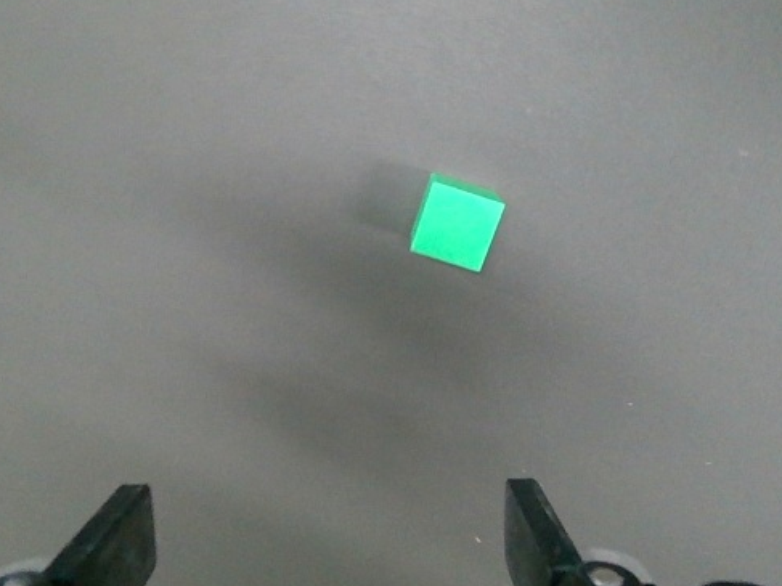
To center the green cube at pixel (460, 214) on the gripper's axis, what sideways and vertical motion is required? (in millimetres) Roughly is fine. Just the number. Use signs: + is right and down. 52, -86
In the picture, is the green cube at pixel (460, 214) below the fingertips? no
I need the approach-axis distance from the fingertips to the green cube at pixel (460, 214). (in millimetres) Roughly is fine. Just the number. 139
